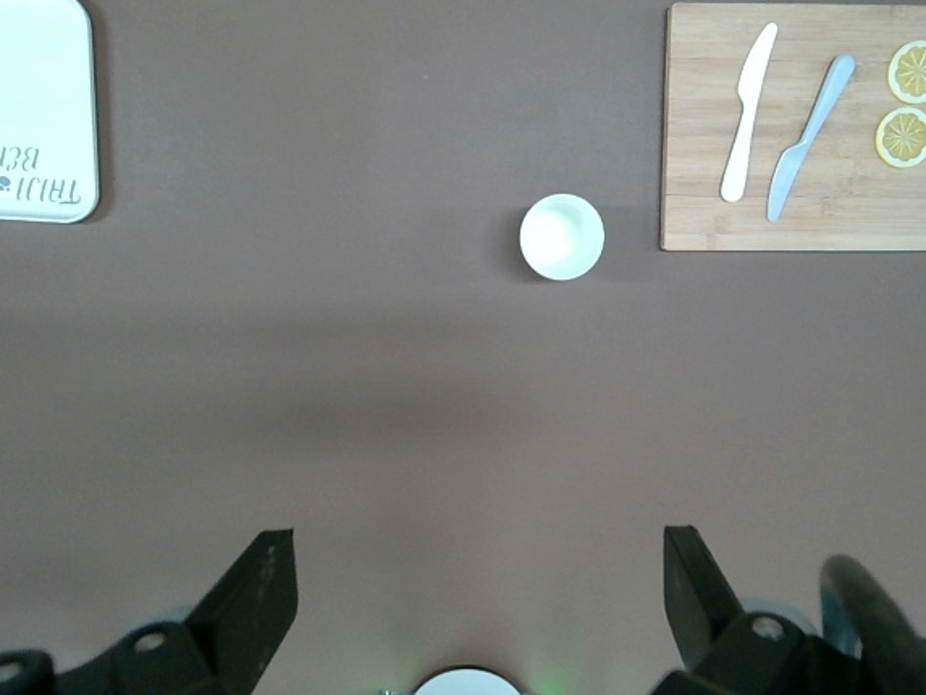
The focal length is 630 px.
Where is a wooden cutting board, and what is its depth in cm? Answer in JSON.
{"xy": [852, 202], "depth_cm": 63.3}
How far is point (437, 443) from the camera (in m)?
0.672
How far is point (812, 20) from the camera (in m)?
0.605
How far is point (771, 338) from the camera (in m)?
0.664
